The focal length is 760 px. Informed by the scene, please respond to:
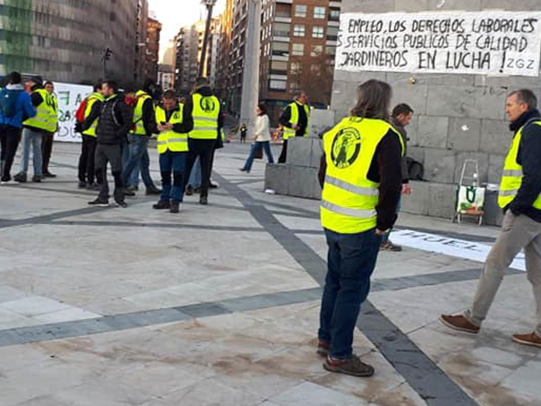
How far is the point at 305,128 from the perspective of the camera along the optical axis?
556 inches

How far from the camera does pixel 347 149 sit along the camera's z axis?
173 inches

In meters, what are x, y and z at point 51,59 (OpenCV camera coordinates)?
(-20.84, -13.60, 71.51)

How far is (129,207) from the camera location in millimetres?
10534

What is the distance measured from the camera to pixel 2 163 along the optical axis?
12630 millimetres

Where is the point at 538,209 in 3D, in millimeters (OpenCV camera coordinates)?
(1839, 42, 5228)

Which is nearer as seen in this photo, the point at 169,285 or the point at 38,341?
the point at 38,341

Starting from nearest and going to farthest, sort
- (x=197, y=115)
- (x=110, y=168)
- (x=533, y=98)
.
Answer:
(x=533, y=98) < (x=197, y=115) < (x=110, y=168)

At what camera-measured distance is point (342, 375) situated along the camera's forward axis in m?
4.37

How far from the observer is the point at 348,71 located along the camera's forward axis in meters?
12.9

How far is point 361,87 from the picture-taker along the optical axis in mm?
4421

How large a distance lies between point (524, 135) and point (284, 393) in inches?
99.7

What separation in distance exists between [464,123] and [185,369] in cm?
845

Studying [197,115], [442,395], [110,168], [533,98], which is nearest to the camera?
[442,395]

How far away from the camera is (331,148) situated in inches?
178

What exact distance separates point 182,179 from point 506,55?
5.15m

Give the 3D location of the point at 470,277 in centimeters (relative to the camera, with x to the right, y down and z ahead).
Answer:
(191, 71, 730)

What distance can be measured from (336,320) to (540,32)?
8039 mm

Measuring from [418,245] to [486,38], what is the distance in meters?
4.17

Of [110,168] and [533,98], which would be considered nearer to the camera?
[533,98]

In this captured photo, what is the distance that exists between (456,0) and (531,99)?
269 inches

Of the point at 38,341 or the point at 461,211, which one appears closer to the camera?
the point at 38,341

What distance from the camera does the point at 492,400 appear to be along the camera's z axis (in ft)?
13.7
